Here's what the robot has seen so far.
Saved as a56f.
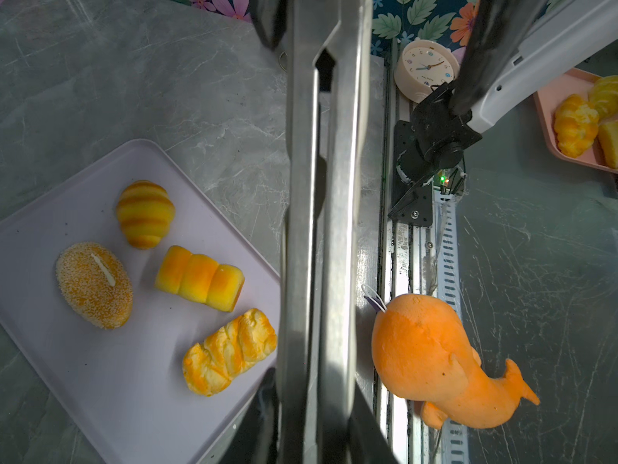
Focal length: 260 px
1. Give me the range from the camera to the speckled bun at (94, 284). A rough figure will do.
Approximately 30 cm
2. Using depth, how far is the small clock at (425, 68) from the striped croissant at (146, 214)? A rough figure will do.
Approximately 55 cm
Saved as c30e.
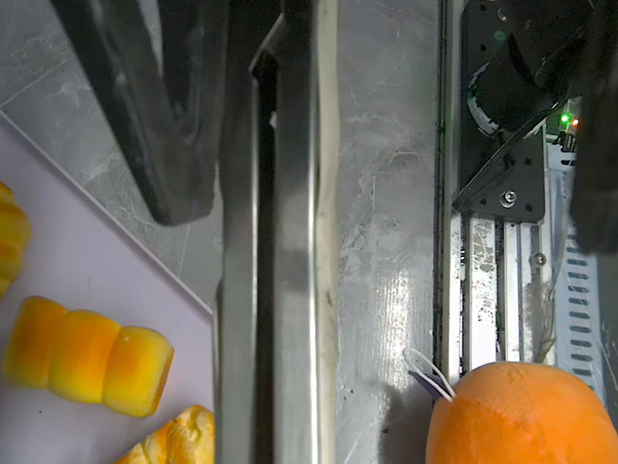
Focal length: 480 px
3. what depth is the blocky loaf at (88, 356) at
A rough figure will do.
Approximately 27 cm
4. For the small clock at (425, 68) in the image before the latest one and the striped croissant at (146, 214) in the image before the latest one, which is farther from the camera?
The small clock
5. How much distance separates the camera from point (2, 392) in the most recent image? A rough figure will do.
Approximately 31 cm
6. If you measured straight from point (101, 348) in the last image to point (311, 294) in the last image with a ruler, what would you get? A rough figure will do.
Approximately 23 cm
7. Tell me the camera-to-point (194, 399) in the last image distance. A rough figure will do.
Approximately 33 cm
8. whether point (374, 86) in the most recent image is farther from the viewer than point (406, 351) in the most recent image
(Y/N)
Y
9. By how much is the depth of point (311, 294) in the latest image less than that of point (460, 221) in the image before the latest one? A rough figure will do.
38 cm
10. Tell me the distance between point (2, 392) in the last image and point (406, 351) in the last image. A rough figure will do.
Approximately 30 cm
